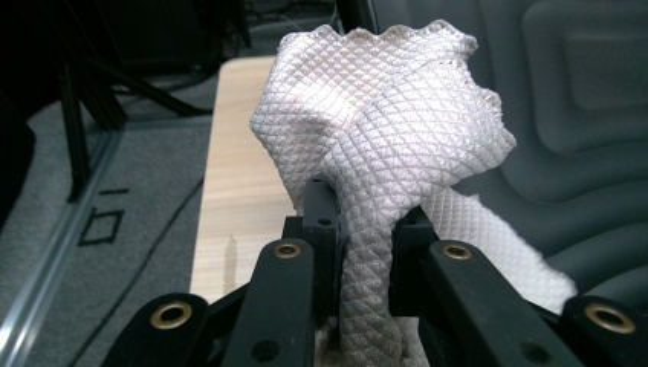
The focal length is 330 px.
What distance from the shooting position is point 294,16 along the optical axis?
187.2 cm

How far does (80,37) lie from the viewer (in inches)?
41.99

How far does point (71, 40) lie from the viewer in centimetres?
103.3

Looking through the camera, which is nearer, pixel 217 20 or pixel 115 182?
pixel 115 182

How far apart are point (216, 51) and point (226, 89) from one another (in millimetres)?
1272

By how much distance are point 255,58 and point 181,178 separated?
31.76 inches

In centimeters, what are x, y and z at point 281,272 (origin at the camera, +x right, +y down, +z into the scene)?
(-0.8, 1.7, 6.4)

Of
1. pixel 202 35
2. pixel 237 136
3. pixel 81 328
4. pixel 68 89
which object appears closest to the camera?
pixel 237 136

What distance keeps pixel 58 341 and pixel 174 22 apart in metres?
1.154

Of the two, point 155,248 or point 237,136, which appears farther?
point 155,248

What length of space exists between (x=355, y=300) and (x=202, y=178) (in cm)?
114.7

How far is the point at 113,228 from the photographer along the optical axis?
102.7cm

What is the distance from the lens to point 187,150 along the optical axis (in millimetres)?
1231

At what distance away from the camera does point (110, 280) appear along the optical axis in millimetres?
922

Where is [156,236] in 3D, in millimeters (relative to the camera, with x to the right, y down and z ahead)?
(-509, 160, 1007)

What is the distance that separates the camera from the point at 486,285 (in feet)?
0.200

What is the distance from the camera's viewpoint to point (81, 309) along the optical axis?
34.31 inches
